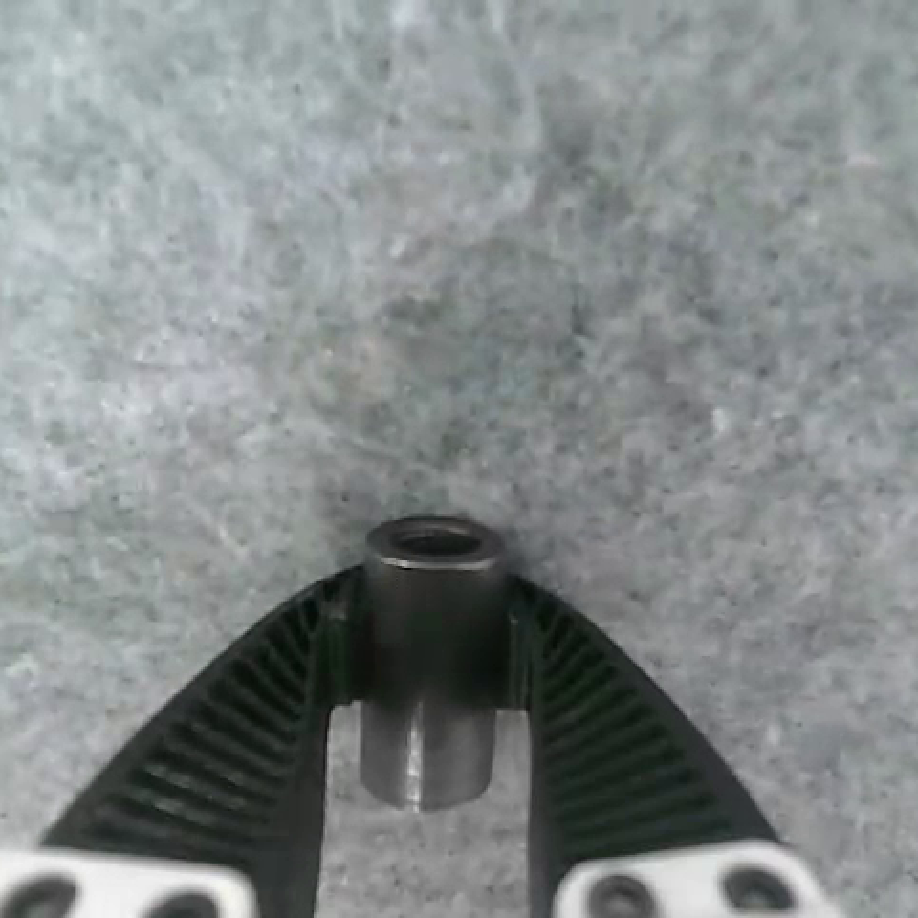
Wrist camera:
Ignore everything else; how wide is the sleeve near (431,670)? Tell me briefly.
Around 1.9 cm across.

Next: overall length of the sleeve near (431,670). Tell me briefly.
around 3.8 cm

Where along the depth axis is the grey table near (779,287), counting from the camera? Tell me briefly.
Its depth is about 10.8 cm.

